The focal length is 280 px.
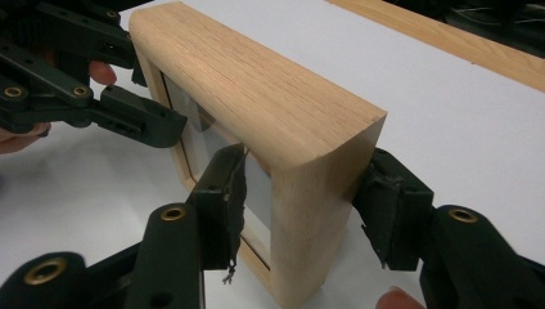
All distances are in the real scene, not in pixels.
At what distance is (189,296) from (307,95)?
58 millimetres

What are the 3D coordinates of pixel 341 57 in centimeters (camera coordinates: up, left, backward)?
(10.7, -7.6, -30.8)

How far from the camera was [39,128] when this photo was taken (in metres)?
0.150

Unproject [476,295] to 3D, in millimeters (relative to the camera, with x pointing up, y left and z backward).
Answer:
(-24, -35, -47)

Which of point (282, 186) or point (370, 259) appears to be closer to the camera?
point (282, 186)

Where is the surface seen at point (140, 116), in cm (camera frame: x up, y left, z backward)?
(1.8, 6.4, -13.6)

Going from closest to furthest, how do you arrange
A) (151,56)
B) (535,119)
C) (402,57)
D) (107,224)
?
(151,56), (107,224), (535,119), (402,57)

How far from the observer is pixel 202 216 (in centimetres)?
7.0

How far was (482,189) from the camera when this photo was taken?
0.644ft

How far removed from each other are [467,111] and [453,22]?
5.302 feet

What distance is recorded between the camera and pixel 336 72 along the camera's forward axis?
29.0cm

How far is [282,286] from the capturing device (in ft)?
0.365

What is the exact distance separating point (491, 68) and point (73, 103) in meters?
0.392

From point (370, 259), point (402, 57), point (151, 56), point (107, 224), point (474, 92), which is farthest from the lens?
point (402, 57)

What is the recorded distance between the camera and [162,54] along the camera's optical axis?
10.0 cm

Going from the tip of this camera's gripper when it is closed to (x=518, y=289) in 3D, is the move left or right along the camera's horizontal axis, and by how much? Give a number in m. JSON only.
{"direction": "right", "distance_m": 0.033}

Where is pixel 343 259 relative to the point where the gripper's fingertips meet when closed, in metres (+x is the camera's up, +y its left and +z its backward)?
(-0.058, -0.035, -0.059)

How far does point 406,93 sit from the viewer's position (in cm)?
26.4

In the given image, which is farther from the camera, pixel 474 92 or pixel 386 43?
pixel 386 43

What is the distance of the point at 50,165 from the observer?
0.232 metres

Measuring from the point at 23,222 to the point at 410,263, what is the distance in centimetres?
25.0

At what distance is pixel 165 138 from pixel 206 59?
0.066m

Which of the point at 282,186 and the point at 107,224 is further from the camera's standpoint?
the point at 107,224

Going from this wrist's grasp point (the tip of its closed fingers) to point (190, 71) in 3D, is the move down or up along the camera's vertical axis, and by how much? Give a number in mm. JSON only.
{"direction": "up", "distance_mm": 37}

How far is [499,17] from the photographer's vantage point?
1.434 m

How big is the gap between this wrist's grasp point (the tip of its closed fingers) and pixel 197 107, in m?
0.055

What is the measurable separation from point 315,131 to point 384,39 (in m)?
0.311
